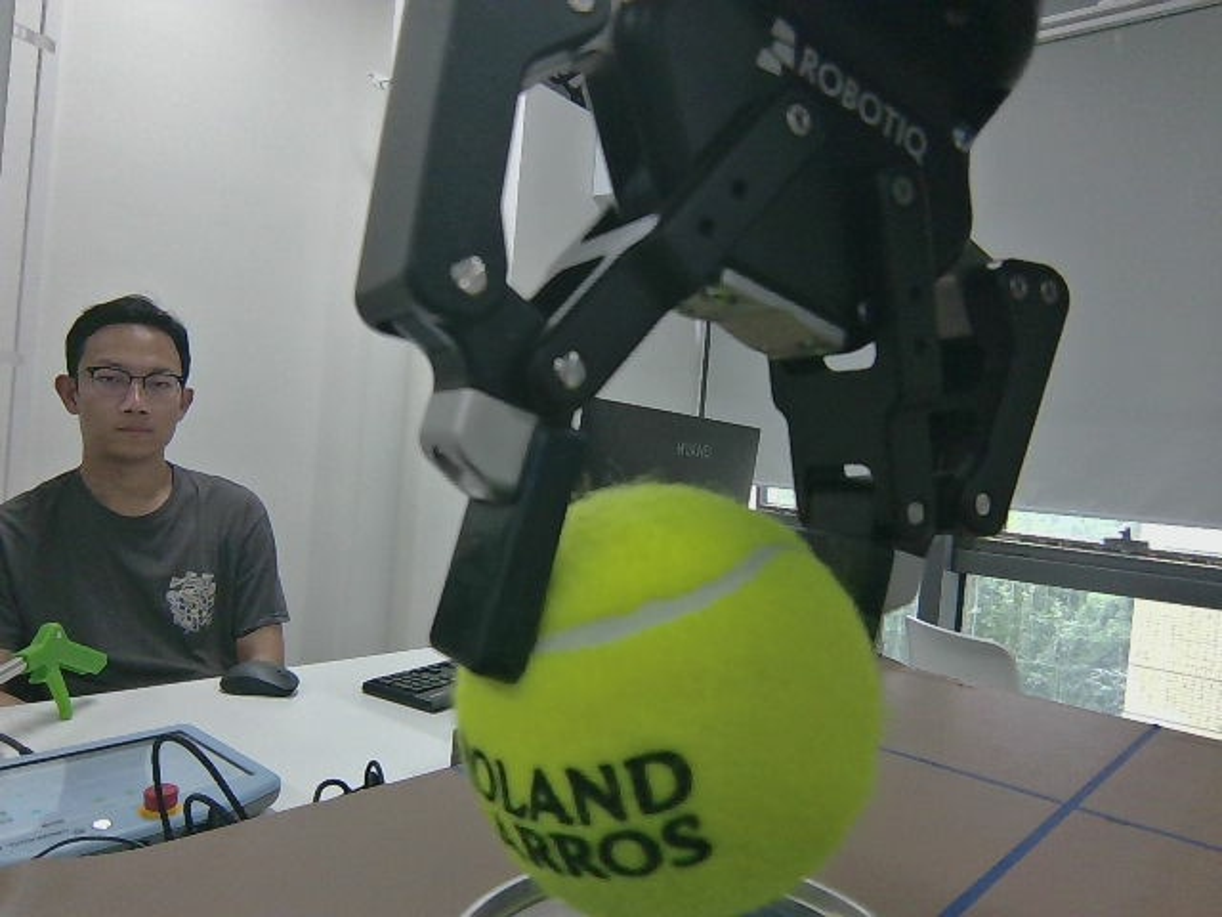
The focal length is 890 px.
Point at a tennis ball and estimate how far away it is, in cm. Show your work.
Location: (673, 765)
Edges: (540, 624), (847, 832)
Apparent size = √((847 - 540)² + (832 - 624)²) = 371 px
Actual size ≈ 5.6 cm
Distance from the camera = focal length × actual size / apparent size = 890 × 5.6 / 371 = 13.4 cm
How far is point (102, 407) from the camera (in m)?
1.405
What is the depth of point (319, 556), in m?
2.703
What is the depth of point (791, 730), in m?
0.126
